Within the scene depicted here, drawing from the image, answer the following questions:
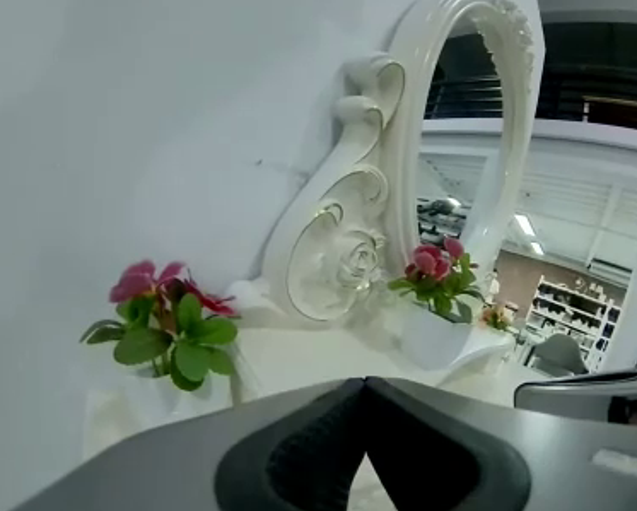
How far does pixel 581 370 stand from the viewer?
51.76 inches

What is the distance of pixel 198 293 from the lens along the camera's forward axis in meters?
0.17

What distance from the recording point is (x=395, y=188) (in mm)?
291

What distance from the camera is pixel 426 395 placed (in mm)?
81

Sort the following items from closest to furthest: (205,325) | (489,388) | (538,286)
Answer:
(205,325) < (489,388) < (538,286)

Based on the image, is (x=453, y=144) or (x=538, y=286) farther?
(x=538, y=286)

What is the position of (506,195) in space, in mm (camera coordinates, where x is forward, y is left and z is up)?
(567, -498, 164)

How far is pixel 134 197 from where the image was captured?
19.4 cm

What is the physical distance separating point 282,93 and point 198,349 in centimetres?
23.8

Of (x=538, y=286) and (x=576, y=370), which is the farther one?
(x=538, y=286)

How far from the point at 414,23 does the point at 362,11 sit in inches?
2.92

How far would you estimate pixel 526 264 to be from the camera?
4.69 m

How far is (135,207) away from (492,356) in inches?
26.78

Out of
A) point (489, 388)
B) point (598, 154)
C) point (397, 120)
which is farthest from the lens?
point (598, 154)

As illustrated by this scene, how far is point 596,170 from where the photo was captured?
1618 millimetres

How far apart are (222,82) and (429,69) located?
24.4cm

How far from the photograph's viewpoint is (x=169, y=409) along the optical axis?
0.512 feet

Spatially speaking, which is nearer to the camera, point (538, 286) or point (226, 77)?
point (226, 77)

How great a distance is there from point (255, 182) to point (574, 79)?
4.18 m

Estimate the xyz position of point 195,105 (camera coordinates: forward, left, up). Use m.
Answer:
(0.201, 0.110, 0.128)

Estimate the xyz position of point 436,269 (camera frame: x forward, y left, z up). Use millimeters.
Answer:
(278, -136, -16)

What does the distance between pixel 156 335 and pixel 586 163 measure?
10.763 ft

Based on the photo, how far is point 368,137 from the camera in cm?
26.2
